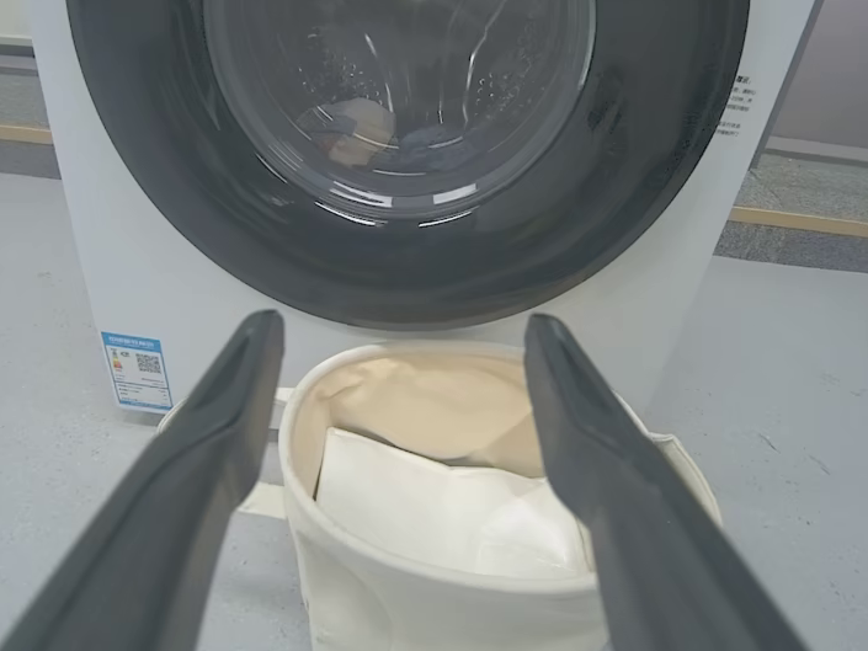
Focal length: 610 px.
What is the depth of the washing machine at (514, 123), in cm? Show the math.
Physical size ≈ 58.9 cm
Edge pixels: (51, 123), (766, 123)
Size in pixels = 766 − 51 = 715 px
Depth = focal length × physical size / size in pixels = 610 × 58.9 / 715 = 50.3 cm
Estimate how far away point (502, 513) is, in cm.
57.6
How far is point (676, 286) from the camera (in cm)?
54.9
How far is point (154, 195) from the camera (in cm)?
49.5
